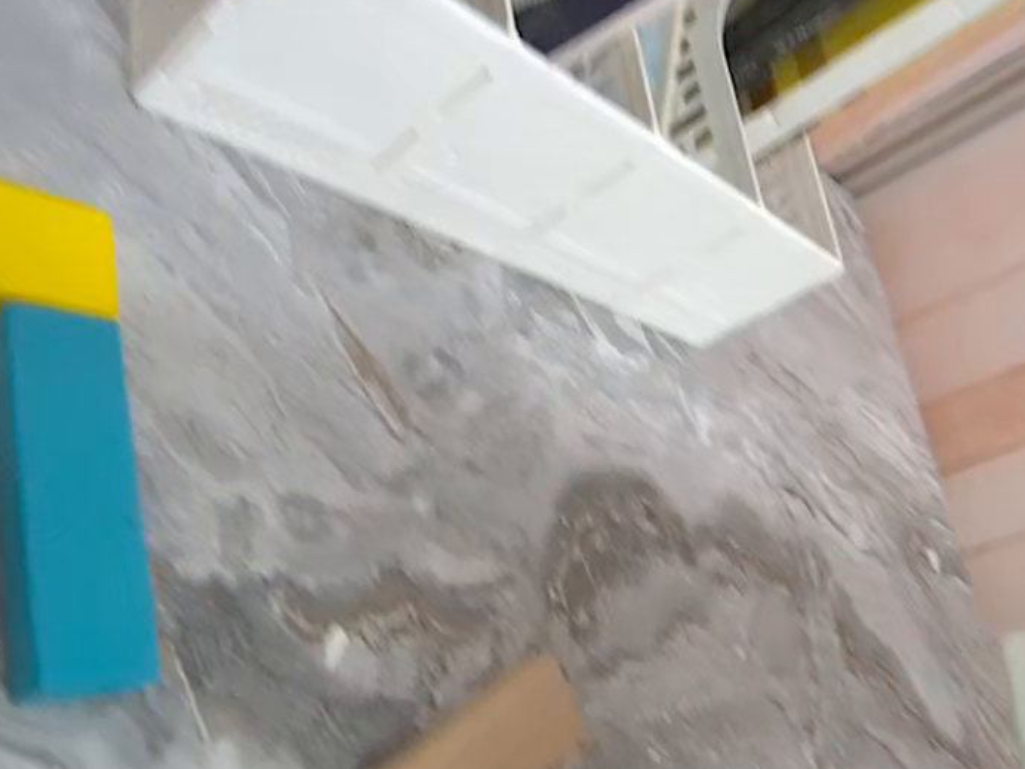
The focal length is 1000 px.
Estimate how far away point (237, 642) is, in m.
0.274
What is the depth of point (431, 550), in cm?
34.0
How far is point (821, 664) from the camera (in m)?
0.520
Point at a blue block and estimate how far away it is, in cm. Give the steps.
Position in the image: (61, 430)
Opposite edges: (55, 311), (85, 695)
Size in the image = sqrt((85 - 55)^2 + (695 - 311)^2) = 385 px
Actual size: about 8.9 cm
Depth = focal length * actual size / size in the image = 1000 * 8.9 / 385 = 23.1 cm
